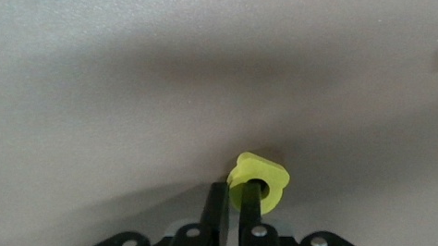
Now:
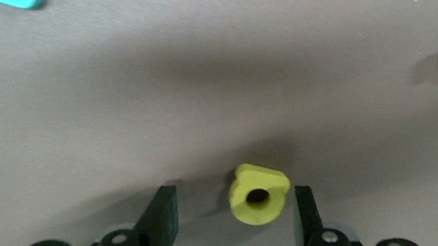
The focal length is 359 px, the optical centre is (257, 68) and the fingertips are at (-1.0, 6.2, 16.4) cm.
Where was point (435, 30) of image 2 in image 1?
out of view
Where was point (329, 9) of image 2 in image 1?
out of view
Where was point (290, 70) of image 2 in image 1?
[304, 59]
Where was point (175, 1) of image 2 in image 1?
out of view
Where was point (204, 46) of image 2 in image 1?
[223, 32]
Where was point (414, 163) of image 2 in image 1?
[429, 153]
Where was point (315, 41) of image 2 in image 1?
[334, 27]
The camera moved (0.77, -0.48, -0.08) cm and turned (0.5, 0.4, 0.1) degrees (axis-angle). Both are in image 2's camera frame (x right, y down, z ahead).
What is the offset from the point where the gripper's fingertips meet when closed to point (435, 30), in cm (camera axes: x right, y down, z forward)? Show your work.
Same point in image 1: out of view, so can't triangulate
Depth: about 17.4 cm
Right of the camera = (x - centre x) * depth / focal length = (435 - 257) * 17.4 / 359 = 8.6 cm
Down from the camera = (y - centre y) * depth / focal length = (30 - 68) * 17.4 / 359 = -1.8 cm
Offset = (right, down, depth) - fingertips = (8.6, -1.8, 17.4) - (-1.0, 6.2, 16.4) = (9.6, -8.0, 1.0) cm
If I closed now, would that point be between the fingertips? no
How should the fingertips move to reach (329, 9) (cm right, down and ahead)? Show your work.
Same point in image 1: out of view, so can't triangulate
Depth: about 16.2 cm
Right of the camera = (x - centre x) * depth / focal length = (329 - 257) * 16.2 / 359 = 3.2 cm
Down from the camera = (y - centre y) * depth / focal length = (9 - 68) * 16.2 / 359 = -2.7 cm
Offset = (right, down, depth) - fingertips = (3.2, -2.7, 16.2) - (-1.0, 6.2, 16.4) = (4.2, -8.9, -0.2) cm
If I closed now, would that point be between the fingertips? no
